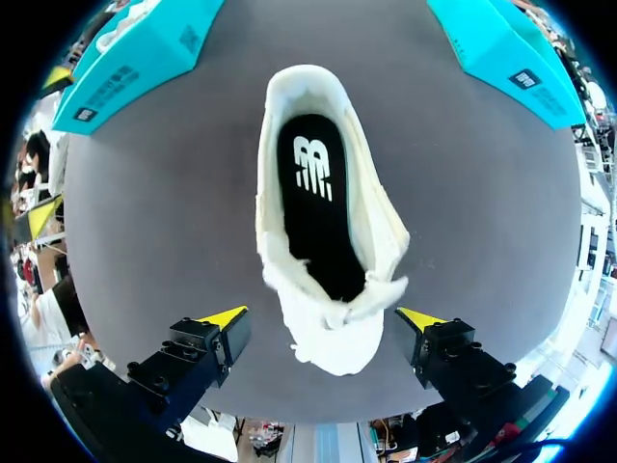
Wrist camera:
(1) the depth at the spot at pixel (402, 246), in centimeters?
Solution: Approximately 10.4 cm.
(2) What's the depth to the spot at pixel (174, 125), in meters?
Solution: Close to 0.189 m.
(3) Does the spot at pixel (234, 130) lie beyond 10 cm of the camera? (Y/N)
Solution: Y.
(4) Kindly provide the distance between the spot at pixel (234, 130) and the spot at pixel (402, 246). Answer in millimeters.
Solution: It's about 214 mm.
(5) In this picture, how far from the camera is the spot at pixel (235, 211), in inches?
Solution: Looks like 8.3 in.
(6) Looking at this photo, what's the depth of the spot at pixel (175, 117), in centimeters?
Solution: It's about 18.7 cm away.
